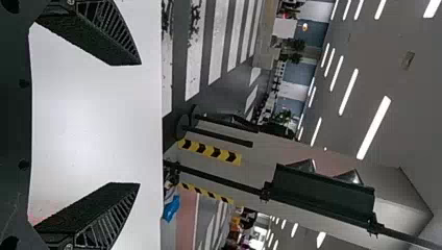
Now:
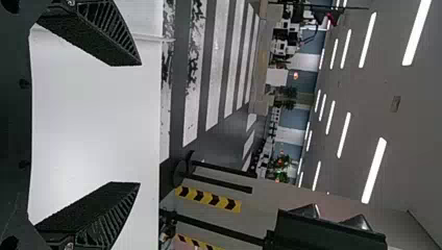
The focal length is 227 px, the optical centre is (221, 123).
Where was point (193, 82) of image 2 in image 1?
[195, 33]
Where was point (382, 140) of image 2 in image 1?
[386, 98]
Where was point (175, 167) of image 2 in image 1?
[178, 120]
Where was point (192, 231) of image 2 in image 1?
[194, 181]
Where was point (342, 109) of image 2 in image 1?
[349, 66]
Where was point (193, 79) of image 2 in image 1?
[195, 29]
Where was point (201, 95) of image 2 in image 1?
[204, 47]
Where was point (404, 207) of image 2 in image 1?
[397, 165]
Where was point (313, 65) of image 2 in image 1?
[324, 14]
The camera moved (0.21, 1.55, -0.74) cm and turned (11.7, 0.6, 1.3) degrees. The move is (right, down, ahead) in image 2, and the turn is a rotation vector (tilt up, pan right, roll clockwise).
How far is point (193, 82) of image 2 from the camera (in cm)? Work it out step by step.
Match in image 1: (195, 33)
Lens distortion: small
With the camera's turn undone = (195, 33) rotated by (-11.7, -0.6, -1.3) degrees = (193, 84)
Parallax in y = 84 - 82 = 2 px, too small to triangulate
Depth ≈ 267.9 cm
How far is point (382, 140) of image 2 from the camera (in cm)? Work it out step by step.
Match in image 1: (386, 98)
Lens distortion: small
With the camera's turn undone = (386, 98) rotated by (-11.7, -0.6, -1.3) degrees = (382, 141)
Parallax in y = 141 - 140 = 1 px, too small to triangulate
Depth ≈ 365.1 cm
